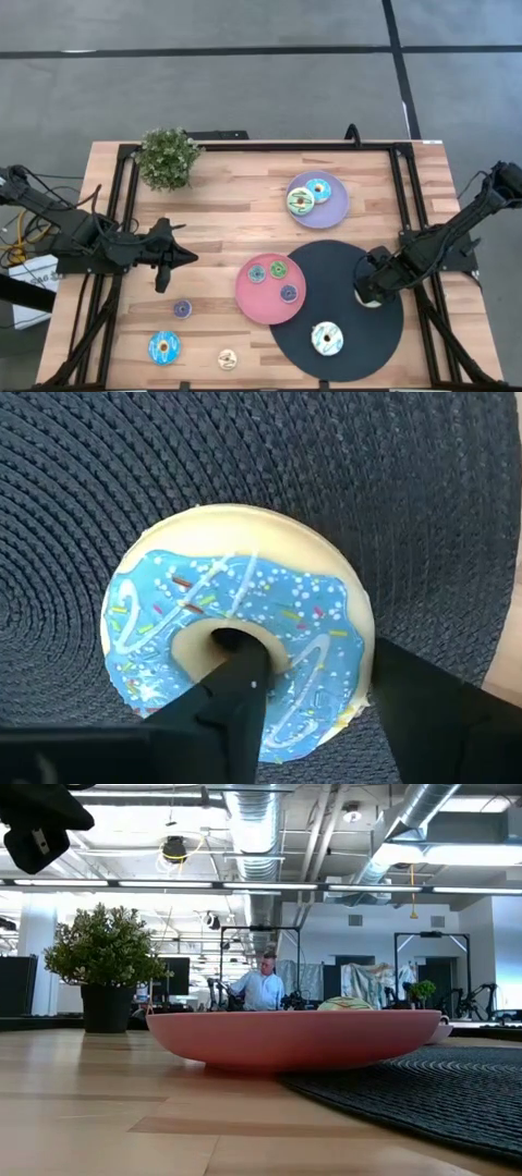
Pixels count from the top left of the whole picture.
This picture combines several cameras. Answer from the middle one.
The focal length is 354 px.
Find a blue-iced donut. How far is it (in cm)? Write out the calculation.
Pixel: (295, 625)
Edges: (112, 579), (372, 675)
Size in pixels = sqrt((372 - 112)^2 + (675 - 579)^2) = 277 px
Actual size: about 7.4 cm
Depth = focal length * actual size / size in pixels = 354 * 7.4 / 277 = 9.5 cm
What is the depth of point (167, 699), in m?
0.101
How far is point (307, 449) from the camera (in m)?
0.101
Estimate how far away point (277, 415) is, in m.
0.098
